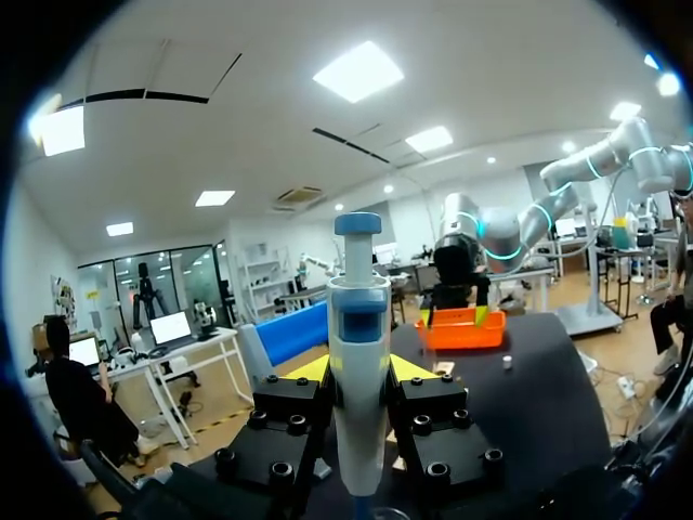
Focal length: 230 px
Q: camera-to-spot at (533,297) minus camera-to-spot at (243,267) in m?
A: -2.17
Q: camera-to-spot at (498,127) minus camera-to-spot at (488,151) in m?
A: -0.69
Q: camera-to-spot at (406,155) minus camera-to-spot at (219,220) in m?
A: -0.94
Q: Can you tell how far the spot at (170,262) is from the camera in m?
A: 4.16
